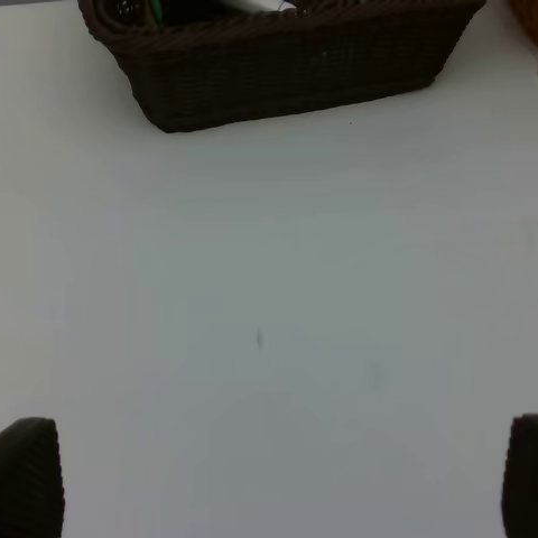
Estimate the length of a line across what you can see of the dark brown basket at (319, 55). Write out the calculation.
Physical size ≈ 24.7 cm
Opposite edges: (120, 66), (443, 66)
Size in the image = 443 − 120 = 323 px
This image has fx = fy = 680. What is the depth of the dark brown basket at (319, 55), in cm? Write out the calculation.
Depth = focal length × physical size ÷ size in the image = 680 × 24.7 ÷ 323 = 52.0 cm
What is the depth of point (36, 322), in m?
0.429
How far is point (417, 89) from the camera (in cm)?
55.7
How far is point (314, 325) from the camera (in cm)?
42.8
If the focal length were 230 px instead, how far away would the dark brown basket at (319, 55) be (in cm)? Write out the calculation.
Depth = focal length × physical size ÷ size in the image = 230 × 24.7 ÷ 323 = 17.6 cm
